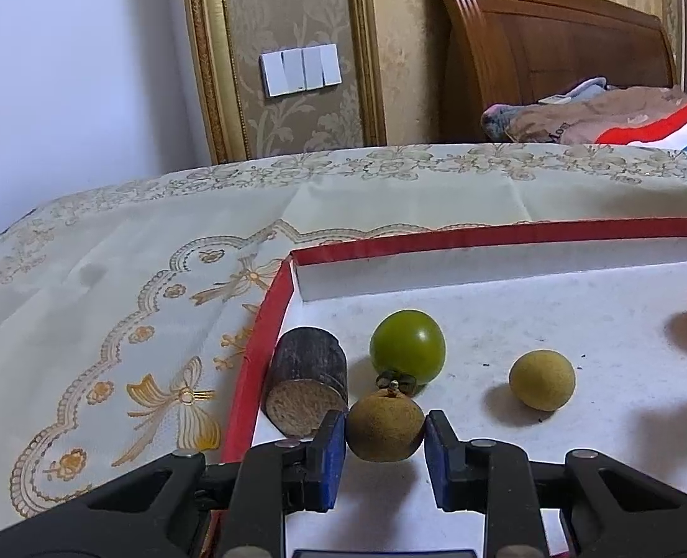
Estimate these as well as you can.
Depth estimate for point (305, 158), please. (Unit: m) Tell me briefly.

Point (305, 158) is at a depth of 0.571 m.

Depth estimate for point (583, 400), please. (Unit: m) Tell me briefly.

Point (583, 400) is at a depth of 0.184 m.

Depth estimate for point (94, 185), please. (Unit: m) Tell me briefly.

Point (94, 185) is at a depth of 0.795 m.

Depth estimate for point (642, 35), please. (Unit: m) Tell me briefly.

Point (642, 35) is at a depth of 1.629 m.

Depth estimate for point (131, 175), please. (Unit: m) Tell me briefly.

Point (131, 175) is at a depth of 0.836 m.

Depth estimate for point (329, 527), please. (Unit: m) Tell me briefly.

Point (329, 527) is at a depth of 0.151 m.

